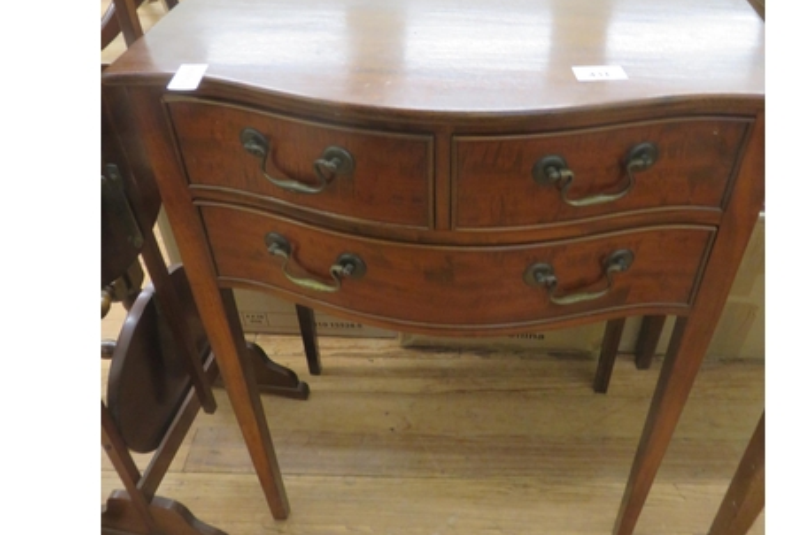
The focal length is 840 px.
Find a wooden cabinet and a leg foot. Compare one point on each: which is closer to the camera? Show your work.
Wooden cabinet: pixel (459, 155), depth: about 84.5 cm
Leg foot: pixel (169, 528), depth: about 121.4 cm
Depths: 84.5 < 121.4
Answer: wooden cabinet
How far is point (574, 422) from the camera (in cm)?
141.2
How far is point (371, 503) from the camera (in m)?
1.30
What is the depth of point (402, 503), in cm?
130.1
